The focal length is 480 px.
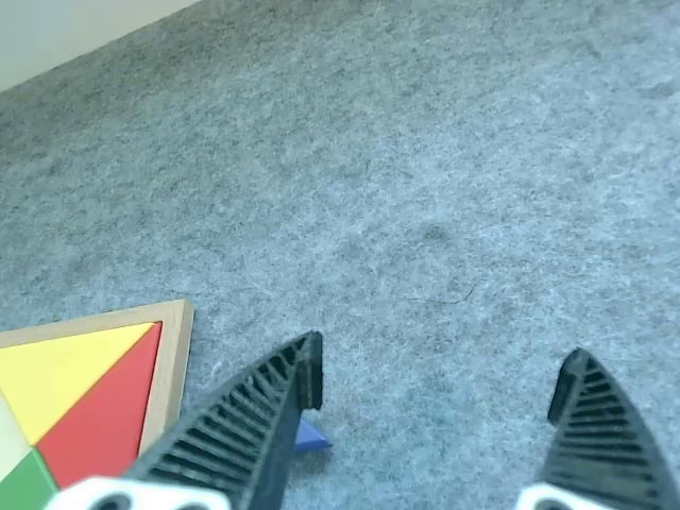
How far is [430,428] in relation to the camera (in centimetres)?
16.7

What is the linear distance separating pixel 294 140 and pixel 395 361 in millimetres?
141

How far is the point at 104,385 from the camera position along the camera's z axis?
20.2 centimetres

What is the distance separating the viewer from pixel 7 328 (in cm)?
24.9

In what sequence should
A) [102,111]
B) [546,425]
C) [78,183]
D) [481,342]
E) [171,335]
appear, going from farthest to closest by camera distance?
[102,111] > [78,183] > [171,335] > [481,342] > [546,425]

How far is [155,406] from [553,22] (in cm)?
27.1

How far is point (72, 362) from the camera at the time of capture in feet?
0.70

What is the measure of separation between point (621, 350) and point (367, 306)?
9.3 cm

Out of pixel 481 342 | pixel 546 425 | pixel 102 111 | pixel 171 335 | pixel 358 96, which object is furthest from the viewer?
pixel 102 111

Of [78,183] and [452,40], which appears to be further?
[78,183]

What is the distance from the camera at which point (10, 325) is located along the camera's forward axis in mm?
250

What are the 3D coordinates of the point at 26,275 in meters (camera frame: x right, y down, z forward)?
(-0.181, 0.011, 0.267)

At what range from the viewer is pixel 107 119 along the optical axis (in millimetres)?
330

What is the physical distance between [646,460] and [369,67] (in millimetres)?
250

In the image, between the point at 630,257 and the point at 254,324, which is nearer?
the point at 630,257

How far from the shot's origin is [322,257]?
0.22 metres

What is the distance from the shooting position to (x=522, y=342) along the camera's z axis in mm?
174

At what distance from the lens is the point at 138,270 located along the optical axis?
24.6 centimetres

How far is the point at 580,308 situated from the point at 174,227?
7.77 inches

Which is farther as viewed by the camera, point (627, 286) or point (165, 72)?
point (165, 72)

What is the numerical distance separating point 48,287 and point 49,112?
0.566ft

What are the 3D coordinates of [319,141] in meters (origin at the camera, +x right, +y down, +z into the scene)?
(-0.018, -0.062, 0.259)

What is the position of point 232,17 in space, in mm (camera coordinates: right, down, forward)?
(-89, -177, 358)
